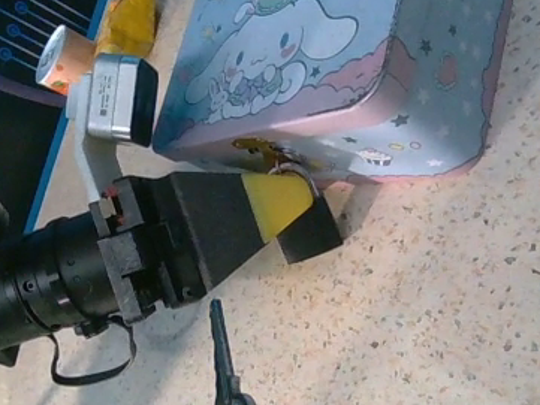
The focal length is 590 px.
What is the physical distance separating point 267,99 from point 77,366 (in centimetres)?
33.4

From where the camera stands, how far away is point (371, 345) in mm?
270

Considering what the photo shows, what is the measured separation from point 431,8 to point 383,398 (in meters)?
0.163

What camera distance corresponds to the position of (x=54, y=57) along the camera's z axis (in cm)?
67.6

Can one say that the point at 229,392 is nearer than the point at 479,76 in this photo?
Yes

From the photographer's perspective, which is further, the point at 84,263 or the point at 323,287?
the point at 323,287

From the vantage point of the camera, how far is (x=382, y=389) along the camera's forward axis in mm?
257

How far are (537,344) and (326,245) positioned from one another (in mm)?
114

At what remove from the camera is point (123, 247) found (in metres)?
0.260

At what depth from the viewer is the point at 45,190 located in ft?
2.414

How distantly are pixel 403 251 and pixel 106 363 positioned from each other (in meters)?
0.280

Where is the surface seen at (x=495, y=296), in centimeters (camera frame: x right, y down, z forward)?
(8.9, 3.8, 23.5)

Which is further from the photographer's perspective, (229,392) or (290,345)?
(290,345)

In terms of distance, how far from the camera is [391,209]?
29.3cm

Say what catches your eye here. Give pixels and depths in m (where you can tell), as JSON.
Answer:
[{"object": "padlock", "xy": [308, 233], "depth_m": 0.300}, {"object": "key", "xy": [223, 357]}]

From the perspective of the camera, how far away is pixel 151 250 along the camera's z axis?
0.886ft

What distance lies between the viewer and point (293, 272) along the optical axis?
1.077 ft

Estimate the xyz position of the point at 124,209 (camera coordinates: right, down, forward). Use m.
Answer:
(-0.067, 0.004, 0.266)
